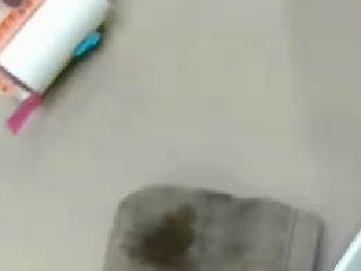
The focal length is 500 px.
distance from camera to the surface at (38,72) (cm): 40.0
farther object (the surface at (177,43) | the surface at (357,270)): surface at (177,43)
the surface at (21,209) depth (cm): 39.9
